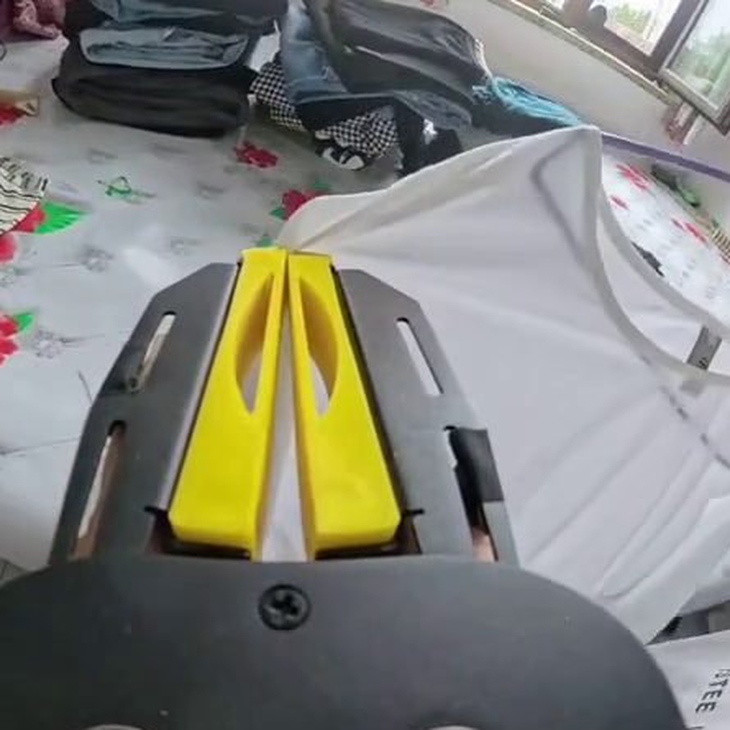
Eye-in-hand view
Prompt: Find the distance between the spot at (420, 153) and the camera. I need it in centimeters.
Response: About 86.3 centimeters

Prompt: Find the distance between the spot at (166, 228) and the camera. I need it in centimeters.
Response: About 54.8 centimeters

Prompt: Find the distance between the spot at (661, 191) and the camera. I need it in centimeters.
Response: About 180.9 centimeters

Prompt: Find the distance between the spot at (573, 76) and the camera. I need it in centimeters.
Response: About 158.1 centimeters

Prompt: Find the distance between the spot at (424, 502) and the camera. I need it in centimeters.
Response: About 7.3 centimeters

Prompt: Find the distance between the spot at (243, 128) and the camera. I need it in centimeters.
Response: About 75.9 centimeters

